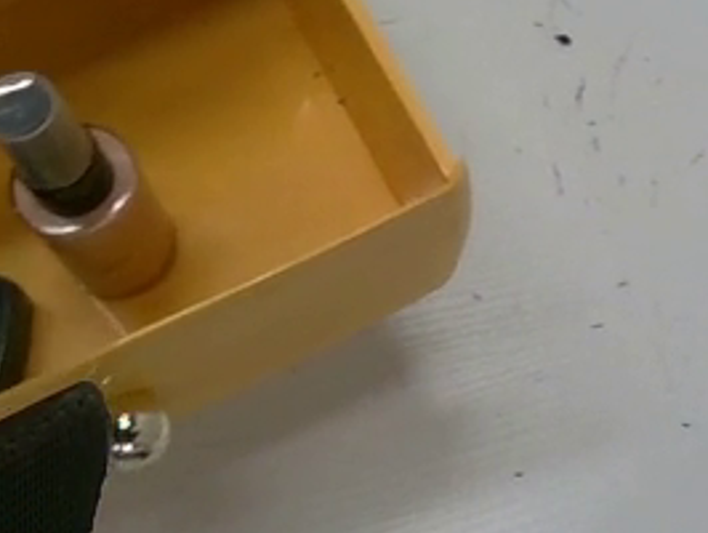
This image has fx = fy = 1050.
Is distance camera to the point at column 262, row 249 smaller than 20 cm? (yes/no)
No
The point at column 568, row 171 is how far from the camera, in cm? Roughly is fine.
46 cm
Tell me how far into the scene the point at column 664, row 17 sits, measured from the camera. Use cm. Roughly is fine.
48 cm
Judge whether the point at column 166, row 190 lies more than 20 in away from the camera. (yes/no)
No
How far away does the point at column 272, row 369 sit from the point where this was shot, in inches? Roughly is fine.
13 in
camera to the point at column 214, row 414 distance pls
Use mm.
430 mm
